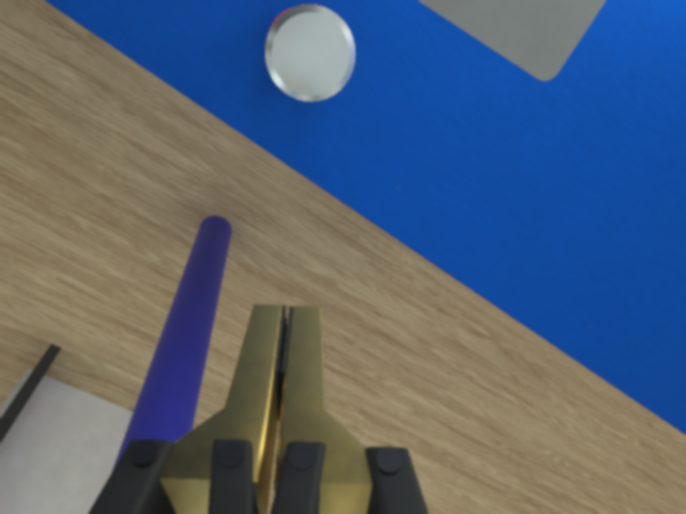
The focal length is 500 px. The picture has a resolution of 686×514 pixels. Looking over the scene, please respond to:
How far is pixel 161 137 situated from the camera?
1.289 meters

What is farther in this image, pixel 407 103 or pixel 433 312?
pixel 433 312

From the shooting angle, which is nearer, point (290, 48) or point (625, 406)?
point (290, 48)

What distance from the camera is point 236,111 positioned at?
429 millimetres

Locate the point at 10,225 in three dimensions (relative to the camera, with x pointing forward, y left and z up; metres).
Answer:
(1.341, 0.887, 0.084)

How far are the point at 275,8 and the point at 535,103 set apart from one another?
242 millimetres

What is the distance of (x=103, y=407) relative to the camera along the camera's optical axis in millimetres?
1592

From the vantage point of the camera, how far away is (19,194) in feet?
4.296

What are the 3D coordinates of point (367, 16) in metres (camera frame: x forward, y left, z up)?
(0.409, -0.020, 0.196)

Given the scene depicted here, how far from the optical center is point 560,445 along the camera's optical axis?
1.970 meters

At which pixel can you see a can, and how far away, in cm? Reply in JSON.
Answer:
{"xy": [310, 52], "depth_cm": 29.2}

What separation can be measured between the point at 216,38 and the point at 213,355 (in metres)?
1.326

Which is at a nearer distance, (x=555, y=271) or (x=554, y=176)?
(x=554, y=176)

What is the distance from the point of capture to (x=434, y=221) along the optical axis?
0.497 meters

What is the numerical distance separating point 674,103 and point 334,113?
1.054ft

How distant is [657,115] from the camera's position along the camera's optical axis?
18.75 inches

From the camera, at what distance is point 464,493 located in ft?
6.649

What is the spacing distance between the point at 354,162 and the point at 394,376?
4.480 ft
